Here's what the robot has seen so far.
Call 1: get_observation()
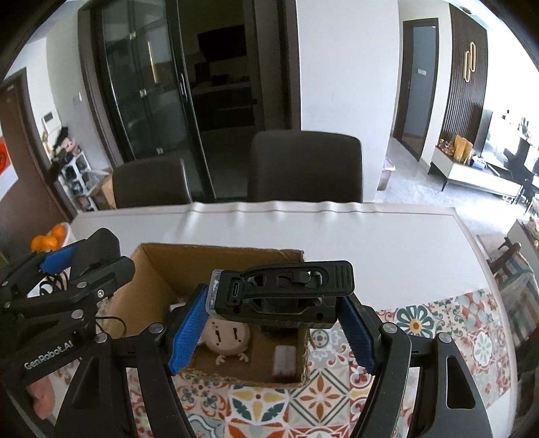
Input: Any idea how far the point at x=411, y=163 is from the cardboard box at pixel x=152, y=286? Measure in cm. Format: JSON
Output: {"estimate_cm": 298}
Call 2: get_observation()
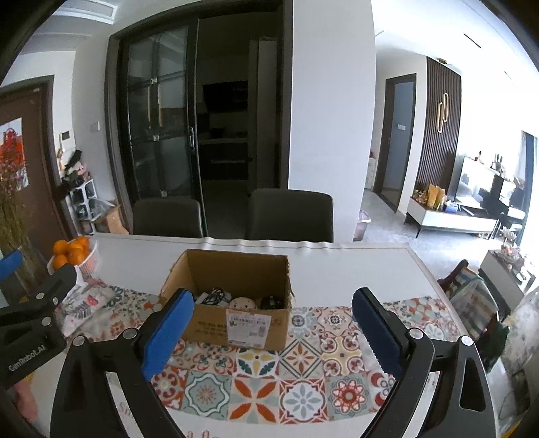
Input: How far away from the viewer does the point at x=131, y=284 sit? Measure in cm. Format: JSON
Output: {"estimate_cm": 53}
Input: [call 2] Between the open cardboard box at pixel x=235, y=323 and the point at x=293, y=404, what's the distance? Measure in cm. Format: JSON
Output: {"estimate_cm": 20}
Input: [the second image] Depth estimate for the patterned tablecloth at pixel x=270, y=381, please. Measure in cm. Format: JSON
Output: {"estimate_cm": 33}
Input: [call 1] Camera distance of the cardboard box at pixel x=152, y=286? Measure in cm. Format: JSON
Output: {"estimate_cm": 28}
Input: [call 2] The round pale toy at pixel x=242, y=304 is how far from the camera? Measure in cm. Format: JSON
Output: {"estimate_cm": 46}
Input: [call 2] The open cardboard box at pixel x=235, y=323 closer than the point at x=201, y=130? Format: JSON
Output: {"estimate": true}
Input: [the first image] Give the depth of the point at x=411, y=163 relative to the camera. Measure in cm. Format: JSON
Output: {"estimate_cm": 220}
